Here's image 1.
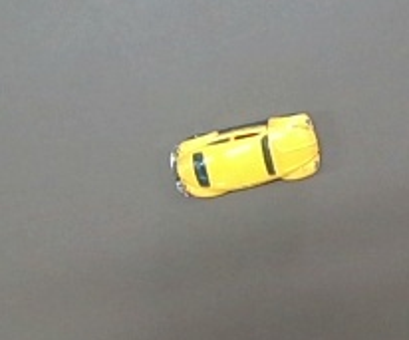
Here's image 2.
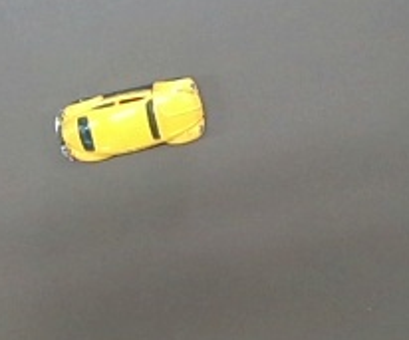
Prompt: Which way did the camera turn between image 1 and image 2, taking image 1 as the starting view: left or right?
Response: Right.

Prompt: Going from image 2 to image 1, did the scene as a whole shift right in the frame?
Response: Yes.

